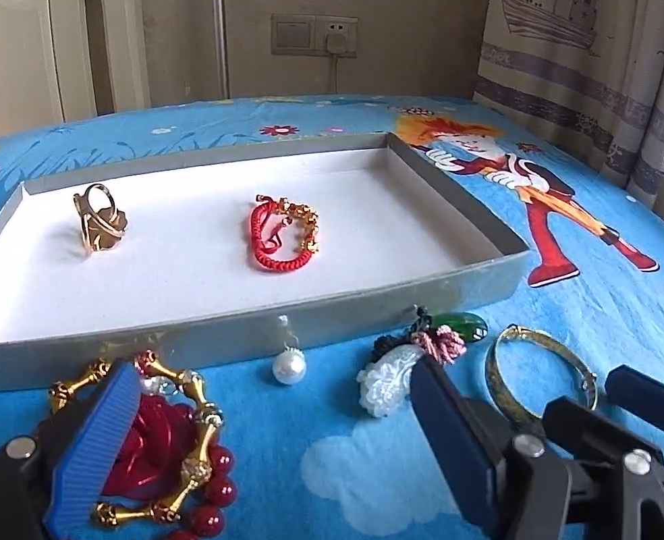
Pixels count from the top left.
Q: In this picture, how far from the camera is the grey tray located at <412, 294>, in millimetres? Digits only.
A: 184
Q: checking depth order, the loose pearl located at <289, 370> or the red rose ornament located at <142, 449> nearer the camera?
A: red rose ornament
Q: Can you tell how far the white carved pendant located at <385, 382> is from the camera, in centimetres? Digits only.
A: 15.7
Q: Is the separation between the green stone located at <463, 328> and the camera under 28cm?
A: Yep
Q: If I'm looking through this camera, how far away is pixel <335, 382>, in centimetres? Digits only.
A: 17.2
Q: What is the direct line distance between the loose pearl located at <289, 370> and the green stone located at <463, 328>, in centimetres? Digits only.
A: 8.7
